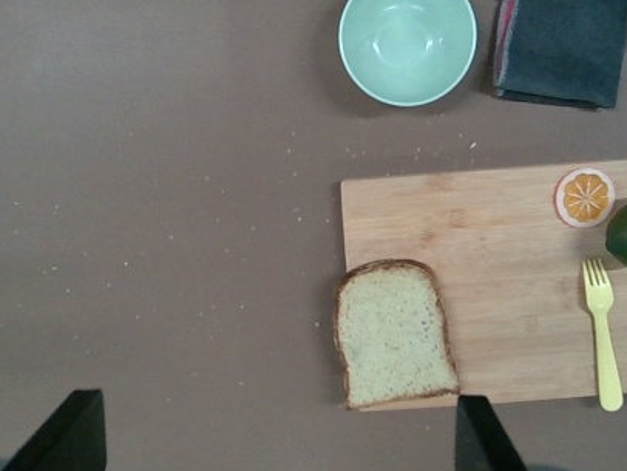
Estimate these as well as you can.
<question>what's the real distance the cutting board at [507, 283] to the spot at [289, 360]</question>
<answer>approximately 233 millimetres</answer>
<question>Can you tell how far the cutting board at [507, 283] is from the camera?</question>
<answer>approximately 588 millimetres</answer>
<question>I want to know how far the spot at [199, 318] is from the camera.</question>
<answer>approximately 624 millimetres</answer>
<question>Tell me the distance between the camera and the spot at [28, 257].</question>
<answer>approximately 620 millimetres</answer>
